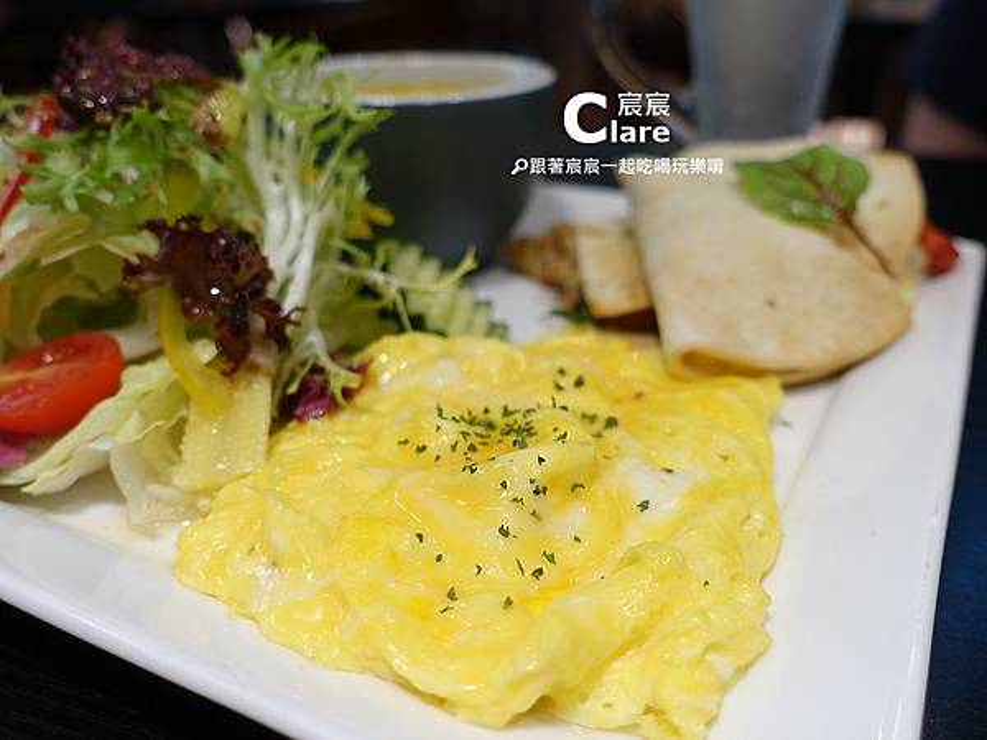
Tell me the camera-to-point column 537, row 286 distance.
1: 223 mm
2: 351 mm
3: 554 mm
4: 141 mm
3

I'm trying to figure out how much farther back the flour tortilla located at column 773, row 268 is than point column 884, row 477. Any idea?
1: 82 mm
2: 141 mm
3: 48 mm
1

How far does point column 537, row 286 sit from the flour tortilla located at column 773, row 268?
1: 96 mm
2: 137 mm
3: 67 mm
1

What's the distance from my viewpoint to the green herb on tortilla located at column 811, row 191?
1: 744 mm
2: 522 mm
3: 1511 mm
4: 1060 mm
2

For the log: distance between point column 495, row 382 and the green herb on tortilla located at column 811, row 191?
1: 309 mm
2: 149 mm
2

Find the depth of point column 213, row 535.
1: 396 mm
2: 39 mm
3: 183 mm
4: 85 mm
1

